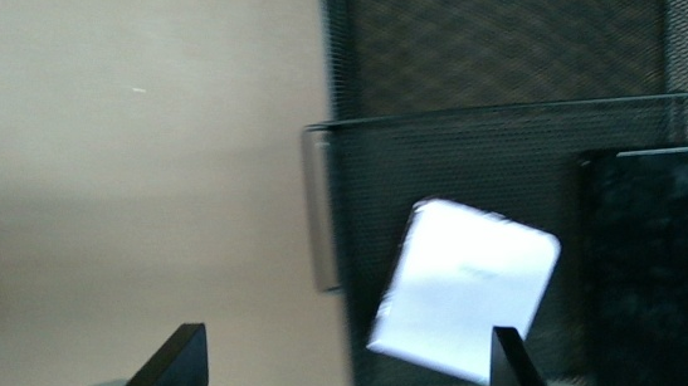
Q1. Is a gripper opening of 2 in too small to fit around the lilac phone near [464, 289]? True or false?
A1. True

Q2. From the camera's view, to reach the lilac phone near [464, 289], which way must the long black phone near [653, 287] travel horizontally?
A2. Left

